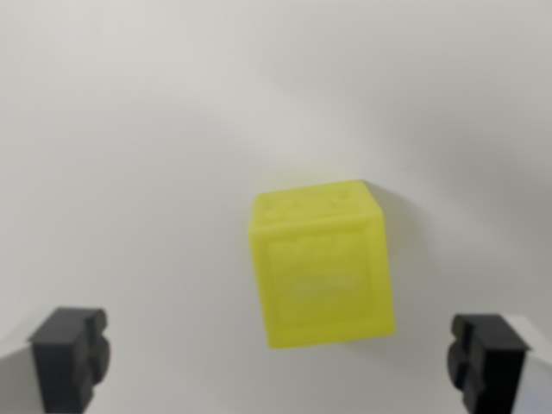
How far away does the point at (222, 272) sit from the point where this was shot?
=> 9.2in
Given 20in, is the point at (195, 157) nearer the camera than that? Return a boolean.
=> True
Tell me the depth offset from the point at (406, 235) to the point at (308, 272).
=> -1.9in
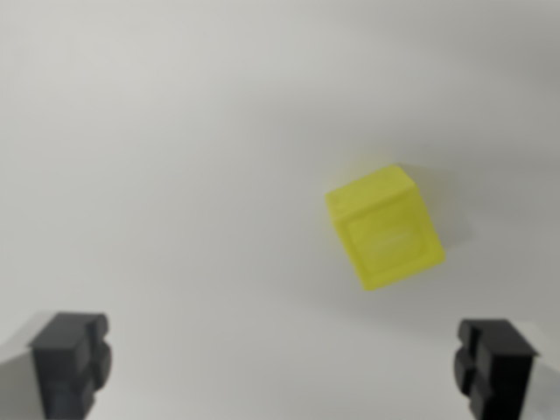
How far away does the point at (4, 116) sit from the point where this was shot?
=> 11.8in
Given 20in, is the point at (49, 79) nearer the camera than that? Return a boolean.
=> True
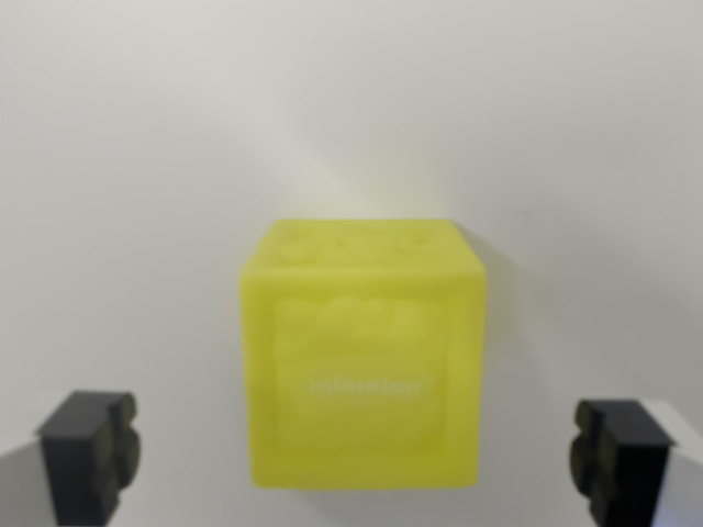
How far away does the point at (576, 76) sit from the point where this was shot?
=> 6.2in
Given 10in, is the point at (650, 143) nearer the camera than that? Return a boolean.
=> True
